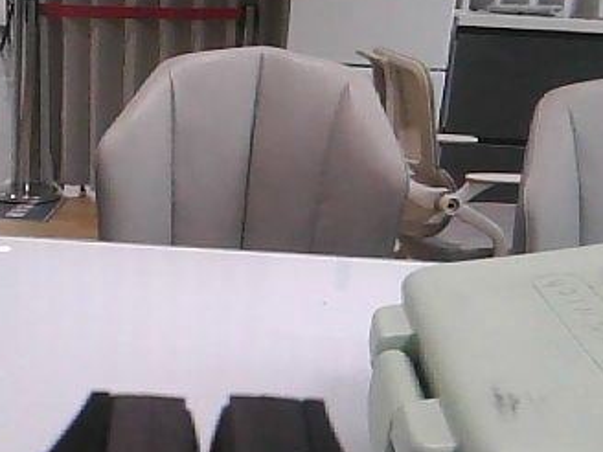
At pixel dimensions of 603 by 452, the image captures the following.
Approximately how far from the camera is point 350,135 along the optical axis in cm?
127.3

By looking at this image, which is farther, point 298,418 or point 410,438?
point 410,438

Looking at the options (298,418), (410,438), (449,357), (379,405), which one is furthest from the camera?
(379,405)

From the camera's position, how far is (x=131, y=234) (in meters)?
1.30

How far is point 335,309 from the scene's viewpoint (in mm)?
802

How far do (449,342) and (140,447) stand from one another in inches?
15.11

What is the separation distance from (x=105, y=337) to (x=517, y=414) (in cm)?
39.6

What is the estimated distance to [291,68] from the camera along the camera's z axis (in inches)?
51.13

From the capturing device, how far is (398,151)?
50.31 inches

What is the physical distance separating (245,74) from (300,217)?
221 millimetres

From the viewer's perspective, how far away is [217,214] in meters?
1.34

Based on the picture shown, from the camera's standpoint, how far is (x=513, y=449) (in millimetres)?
367

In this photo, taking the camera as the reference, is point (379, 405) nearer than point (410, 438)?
No

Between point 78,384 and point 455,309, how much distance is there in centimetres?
27.2

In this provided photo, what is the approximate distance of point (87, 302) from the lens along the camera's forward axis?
2.536ft

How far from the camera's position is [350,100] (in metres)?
1.28

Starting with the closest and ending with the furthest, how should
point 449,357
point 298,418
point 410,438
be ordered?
point 298,418 → point 410,438 → point 449,357

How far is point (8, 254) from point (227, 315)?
0.855 ft

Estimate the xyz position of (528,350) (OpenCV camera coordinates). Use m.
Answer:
(0.108, 0.060, 0.448)

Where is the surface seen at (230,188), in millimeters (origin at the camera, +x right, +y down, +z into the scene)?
(-104, -56, 1335)

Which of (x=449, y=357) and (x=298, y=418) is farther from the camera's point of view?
(x=449, y=357)

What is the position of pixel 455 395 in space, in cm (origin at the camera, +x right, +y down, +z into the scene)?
(7.0, 7.8, 42.3)

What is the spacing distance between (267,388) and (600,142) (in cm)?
81.8
